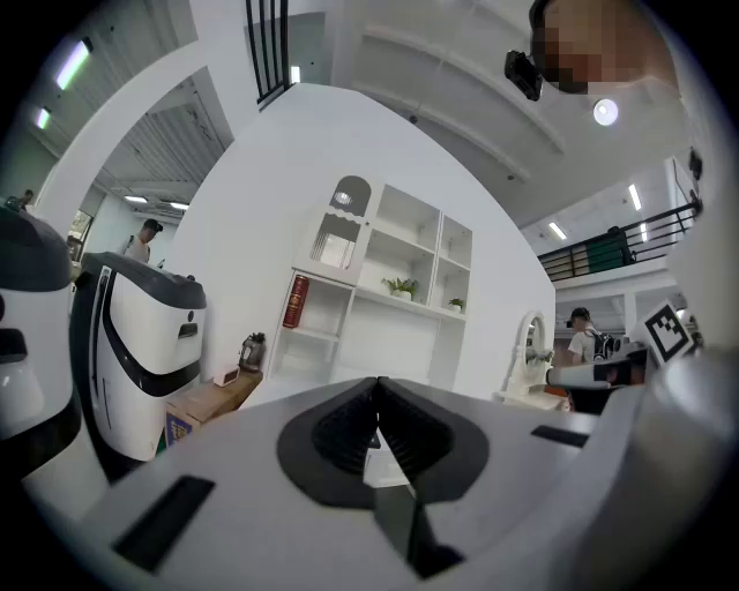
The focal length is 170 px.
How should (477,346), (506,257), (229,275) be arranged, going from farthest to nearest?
(506,257) > (477,346) > (229,275)

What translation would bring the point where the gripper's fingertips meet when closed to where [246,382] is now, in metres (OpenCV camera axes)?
(-0.618, 0.373, 0.566)

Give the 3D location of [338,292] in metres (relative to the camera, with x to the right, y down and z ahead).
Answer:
(-0.208, -0.010, 1.036)

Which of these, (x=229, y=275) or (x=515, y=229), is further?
(x=515, y=229)

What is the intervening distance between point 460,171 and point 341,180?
59.20 inches

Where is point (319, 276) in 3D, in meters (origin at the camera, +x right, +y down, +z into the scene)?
(-0.237, -0.078, 0.740)

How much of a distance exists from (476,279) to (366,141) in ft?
5.200

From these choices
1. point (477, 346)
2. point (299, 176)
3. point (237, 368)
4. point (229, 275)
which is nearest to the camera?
point (237, 368)

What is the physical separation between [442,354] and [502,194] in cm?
480.7

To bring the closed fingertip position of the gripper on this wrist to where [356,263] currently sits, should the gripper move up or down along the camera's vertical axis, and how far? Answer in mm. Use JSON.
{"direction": "up", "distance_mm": 193}

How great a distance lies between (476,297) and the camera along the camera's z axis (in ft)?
4.316

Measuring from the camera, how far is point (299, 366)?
0.876m

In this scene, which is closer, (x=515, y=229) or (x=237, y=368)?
(x=237, y=368)

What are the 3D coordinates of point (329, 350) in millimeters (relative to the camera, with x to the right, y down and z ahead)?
(-264, 340, 1007)

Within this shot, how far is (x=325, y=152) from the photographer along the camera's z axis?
46.58 inches

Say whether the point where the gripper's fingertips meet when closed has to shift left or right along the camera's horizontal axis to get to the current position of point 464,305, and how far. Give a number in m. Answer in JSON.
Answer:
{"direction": "right", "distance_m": 0.544}

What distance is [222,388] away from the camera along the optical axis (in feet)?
1.757

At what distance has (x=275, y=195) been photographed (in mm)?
1045

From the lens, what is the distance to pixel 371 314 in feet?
3.576

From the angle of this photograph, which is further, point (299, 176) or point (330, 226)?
point (299, 176)

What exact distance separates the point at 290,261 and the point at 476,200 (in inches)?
71.64

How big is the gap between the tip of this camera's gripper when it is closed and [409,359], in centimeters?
110.1

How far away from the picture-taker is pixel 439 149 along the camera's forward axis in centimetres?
152.1

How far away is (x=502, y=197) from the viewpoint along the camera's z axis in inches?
138.12

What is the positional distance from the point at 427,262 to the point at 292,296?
2.464 feet

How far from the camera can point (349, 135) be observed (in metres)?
1.266

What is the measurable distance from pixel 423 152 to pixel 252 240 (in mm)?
1742
